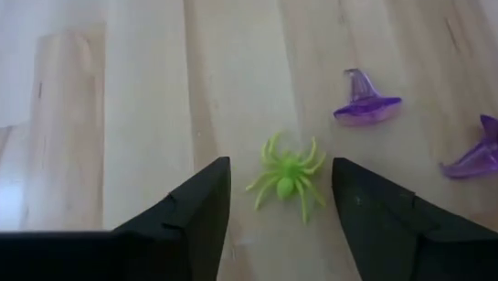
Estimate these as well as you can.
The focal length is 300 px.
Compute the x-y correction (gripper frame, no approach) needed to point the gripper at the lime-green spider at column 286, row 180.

Right 2 mm and down 5 mm.

